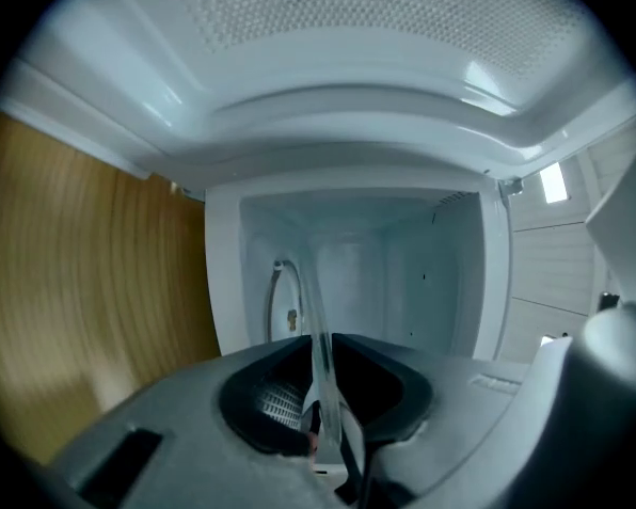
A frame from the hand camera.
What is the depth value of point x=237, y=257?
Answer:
Estimated at 9.2 centimetres.
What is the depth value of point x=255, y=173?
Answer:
Estimated at 7.9 centimetres.
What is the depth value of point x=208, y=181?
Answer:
Estimated at 7.9 centimetres.
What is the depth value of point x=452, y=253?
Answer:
Estimated at 12.6 centimetres.
